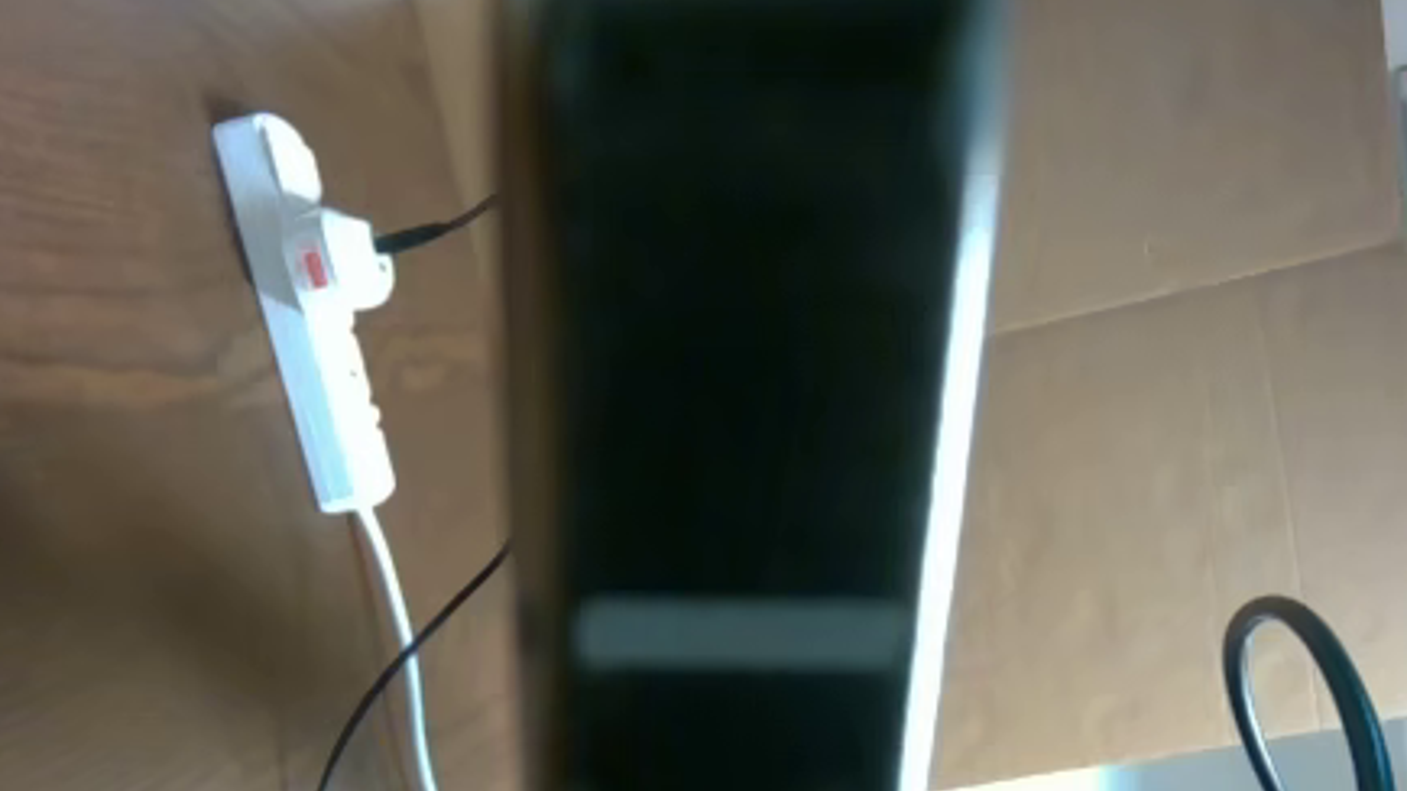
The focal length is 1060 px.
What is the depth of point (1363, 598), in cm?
89.5
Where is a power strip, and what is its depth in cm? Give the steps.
Pixel: (319, 270)
Edges: (275, 117), (387, 497)
Size in the image = sqrt((387 - 275)^2 + (497 - 117)^2) = 396 px
True size: about 20.3 cm
Depth = focal length * true size / size in the image = 1060 * 20.3 / 396 = 54.3 cm
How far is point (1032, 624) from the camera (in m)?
0.94
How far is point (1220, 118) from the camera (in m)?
0.86
